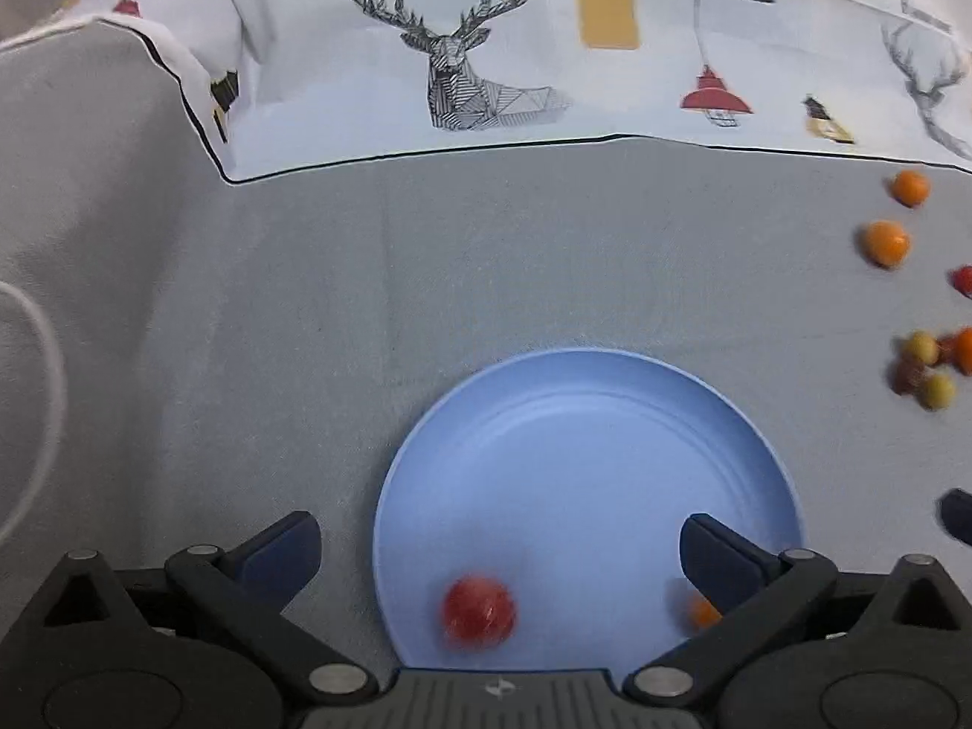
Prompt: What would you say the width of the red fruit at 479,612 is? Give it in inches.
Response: 1.2

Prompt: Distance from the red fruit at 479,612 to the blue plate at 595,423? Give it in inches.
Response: 4.4

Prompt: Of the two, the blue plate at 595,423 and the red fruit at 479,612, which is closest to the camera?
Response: red fruit

